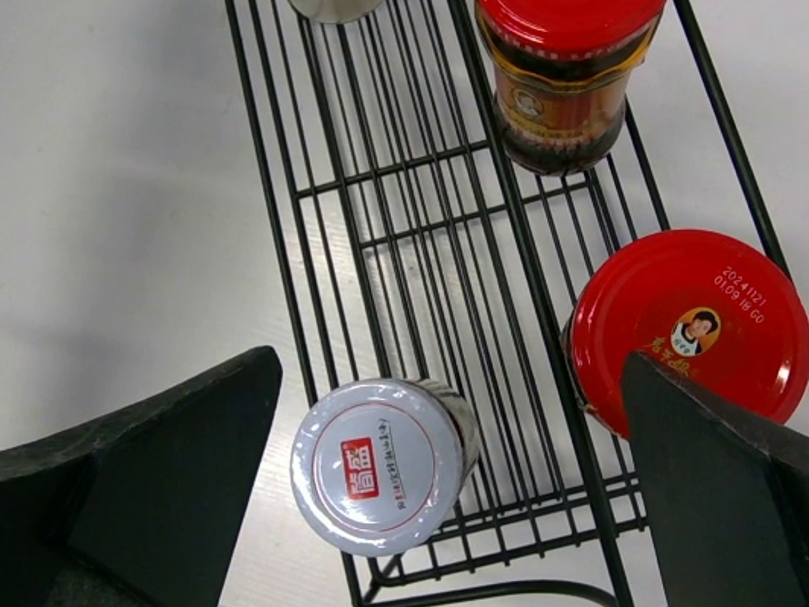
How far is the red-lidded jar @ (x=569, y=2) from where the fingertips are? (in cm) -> 11.9 cm.
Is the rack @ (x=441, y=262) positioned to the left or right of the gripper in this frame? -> Left.
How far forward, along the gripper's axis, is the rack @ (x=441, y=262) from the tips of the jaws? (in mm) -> 227 mm.
